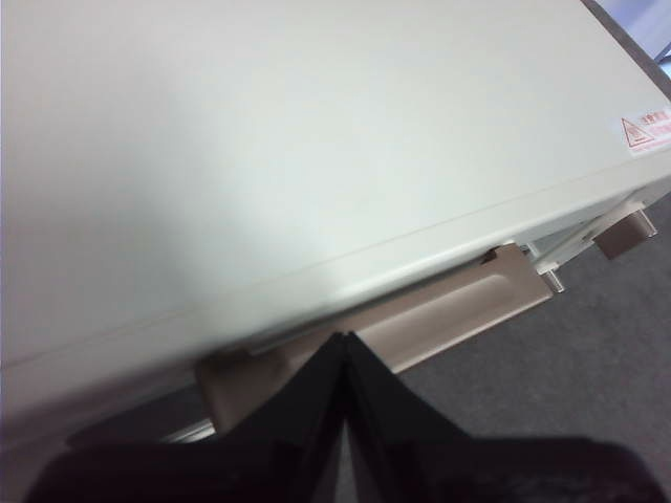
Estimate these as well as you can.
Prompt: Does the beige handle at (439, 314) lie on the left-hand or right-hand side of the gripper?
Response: Right.

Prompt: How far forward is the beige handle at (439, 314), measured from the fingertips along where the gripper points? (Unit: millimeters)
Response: 52 mm.

